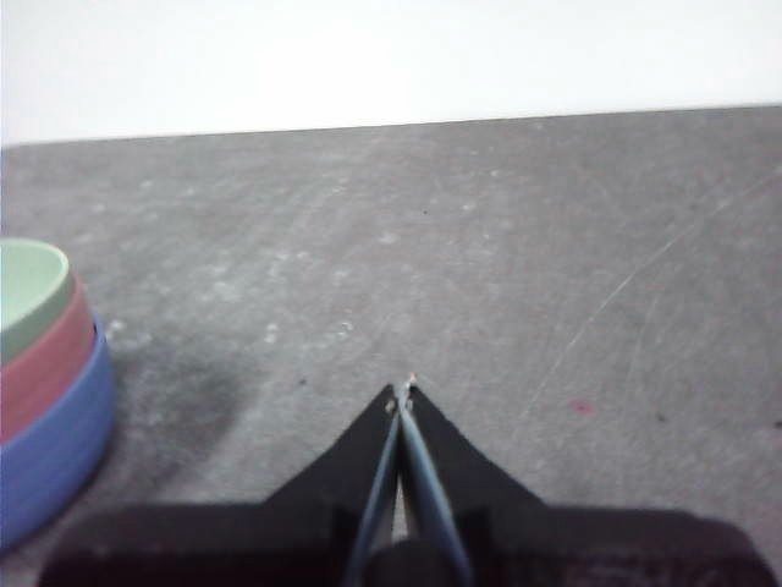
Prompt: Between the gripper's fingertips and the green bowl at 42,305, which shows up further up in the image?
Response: The green bowl at 42,305.

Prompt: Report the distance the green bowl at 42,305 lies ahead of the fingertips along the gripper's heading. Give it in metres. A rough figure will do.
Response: Approximately 0.10 m.

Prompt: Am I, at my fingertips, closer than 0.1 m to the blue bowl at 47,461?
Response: No.

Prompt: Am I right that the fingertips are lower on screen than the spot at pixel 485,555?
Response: No.

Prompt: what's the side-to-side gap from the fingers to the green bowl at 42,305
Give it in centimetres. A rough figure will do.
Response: Left by 15 cm.

